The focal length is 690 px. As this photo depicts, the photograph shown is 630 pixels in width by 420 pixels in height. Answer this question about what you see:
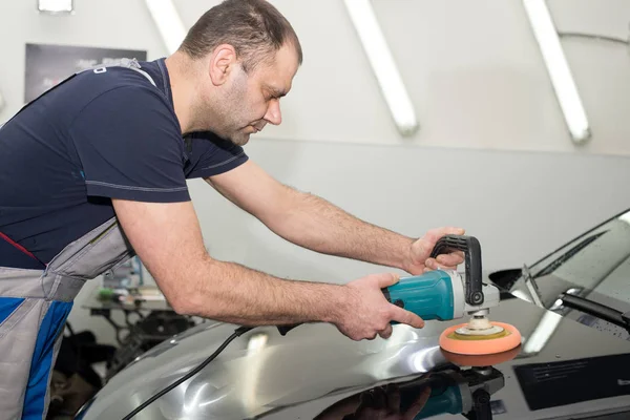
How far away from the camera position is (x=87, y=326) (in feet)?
14.0

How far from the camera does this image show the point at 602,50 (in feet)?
14.9

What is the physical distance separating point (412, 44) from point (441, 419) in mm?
3358

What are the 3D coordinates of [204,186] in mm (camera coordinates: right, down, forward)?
(-682, -146, 4277)

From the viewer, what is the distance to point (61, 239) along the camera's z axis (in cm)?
163

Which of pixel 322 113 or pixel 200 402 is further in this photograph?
pixel 322 113

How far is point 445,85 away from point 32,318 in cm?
333

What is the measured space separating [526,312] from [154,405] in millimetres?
978

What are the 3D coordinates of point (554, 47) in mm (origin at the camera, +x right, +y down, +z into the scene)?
(1546, -1045, 4473)

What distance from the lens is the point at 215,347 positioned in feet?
6.23

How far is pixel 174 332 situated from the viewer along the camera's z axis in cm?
383

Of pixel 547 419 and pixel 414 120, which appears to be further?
pixel 414 120

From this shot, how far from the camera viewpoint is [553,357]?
60.5 inches

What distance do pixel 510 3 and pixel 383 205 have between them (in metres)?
1.51

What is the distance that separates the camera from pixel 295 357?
174 cm

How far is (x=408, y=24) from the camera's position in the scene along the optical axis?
170 inches

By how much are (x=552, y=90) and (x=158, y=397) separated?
3.70 meters

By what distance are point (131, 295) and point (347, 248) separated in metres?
1.94

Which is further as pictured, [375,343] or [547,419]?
[375,343]

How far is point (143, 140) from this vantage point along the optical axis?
1.44m

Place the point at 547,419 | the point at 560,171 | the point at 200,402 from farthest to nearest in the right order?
1. the point at 560,171
2. the point at 200,402
3. the point at 547,419

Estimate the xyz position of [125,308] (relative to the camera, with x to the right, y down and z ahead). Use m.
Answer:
(-0.99, 0.51, 3.62)

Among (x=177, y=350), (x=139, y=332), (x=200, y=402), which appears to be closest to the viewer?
(x=200, y=402)
